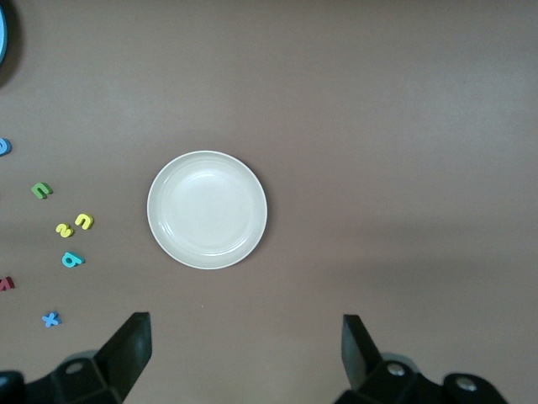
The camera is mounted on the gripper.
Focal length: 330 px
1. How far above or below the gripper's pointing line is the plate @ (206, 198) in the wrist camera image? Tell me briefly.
Should be 23 millimeters up.
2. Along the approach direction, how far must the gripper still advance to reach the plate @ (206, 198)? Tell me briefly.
Looks like 395 millimeters.
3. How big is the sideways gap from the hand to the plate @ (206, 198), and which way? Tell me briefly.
Estimate: 95 millimeters to the left.
